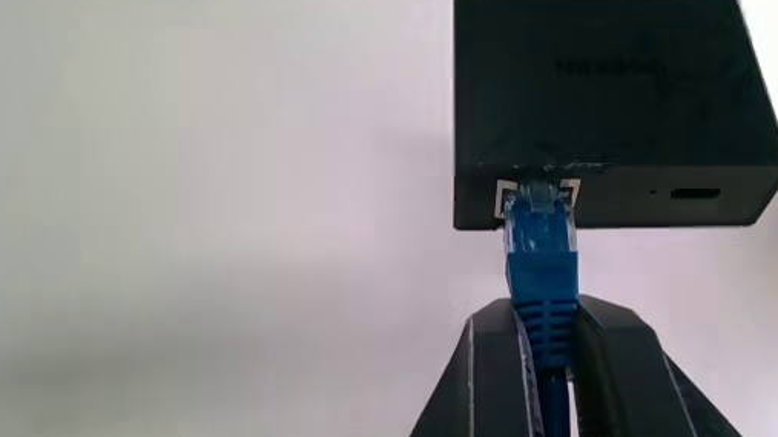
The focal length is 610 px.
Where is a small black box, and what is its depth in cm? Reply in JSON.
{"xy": [611, 101], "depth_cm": 10.4}
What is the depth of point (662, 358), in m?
0.08
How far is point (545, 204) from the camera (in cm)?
10.2
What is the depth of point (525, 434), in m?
0.07
